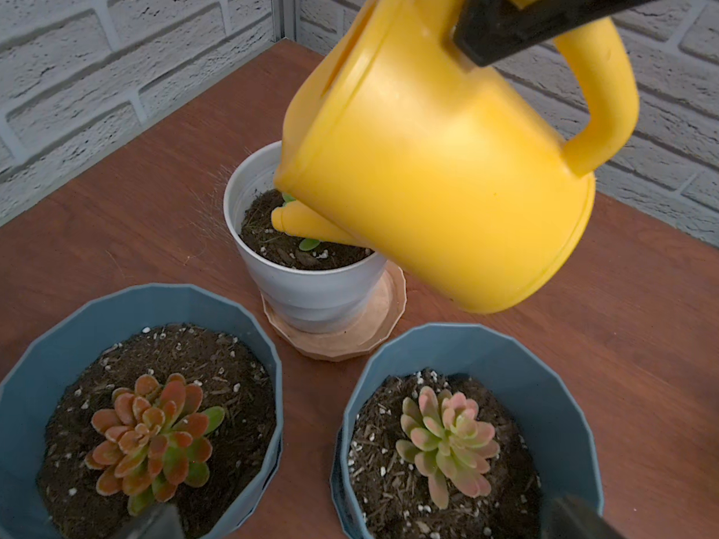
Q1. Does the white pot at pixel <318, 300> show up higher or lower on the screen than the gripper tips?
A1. higher

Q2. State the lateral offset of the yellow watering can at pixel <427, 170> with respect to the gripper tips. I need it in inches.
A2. right by 0.9

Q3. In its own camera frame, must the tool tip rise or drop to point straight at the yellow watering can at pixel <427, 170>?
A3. up

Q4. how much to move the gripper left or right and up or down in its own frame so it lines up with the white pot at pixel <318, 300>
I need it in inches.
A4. left by 1.4 and down by 1.8

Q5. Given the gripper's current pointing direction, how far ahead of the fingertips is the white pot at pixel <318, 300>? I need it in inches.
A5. 7.4

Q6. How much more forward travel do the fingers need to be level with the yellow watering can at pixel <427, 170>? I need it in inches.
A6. 3.3

